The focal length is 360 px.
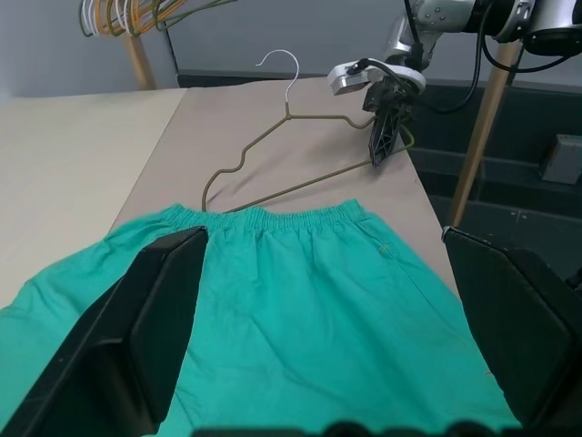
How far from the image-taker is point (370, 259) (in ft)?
1.116

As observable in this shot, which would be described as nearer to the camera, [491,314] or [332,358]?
[491,314]

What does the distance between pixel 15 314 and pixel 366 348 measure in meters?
0.326

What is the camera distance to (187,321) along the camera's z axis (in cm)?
8.6

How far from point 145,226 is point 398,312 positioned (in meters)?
0.280

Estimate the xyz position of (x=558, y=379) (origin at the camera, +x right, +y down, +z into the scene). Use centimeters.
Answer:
(4.8, 2.8, 6.2)

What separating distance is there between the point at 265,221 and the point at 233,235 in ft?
0.124

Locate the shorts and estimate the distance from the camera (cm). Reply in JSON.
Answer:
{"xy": [309, 309], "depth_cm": 31.1}

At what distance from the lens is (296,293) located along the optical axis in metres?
0.323

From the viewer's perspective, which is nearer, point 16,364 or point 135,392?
point 135,392

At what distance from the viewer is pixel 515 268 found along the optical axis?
0.072 m

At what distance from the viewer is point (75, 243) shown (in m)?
0.418

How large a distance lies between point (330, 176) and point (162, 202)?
22.2 cm

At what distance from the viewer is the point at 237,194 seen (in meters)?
0.463

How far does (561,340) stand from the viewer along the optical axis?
0.061m

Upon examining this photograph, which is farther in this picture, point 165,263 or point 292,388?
point 292,388

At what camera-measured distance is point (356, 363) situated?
277mm

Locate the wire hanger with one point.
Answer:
(288, 114)

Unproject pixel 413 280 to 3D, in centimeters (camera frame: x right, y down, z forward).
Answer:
(11.3, 5.5, 32.5)
